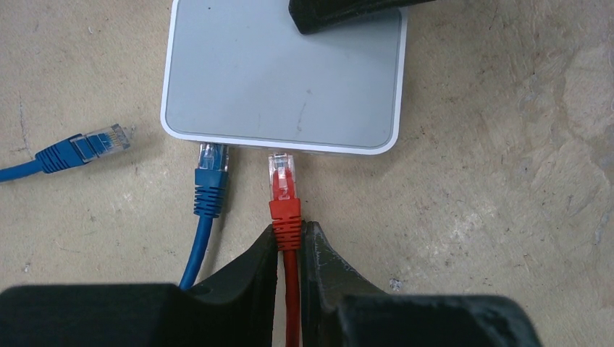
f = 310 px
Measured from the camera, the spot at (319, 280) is 8 centimeters away.
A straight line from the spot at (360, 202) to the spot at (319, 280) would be 7 centimeters long.
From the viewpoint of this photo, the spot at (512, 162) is 15 centimeters away.
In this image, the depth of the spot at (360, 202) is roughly 15 centimeters.
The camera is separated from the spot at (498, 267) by 15 centimeters.
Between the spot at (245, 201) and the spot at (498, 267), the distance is 13 centimeters.
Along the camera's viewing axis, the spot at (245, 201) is 15 centimeters out.
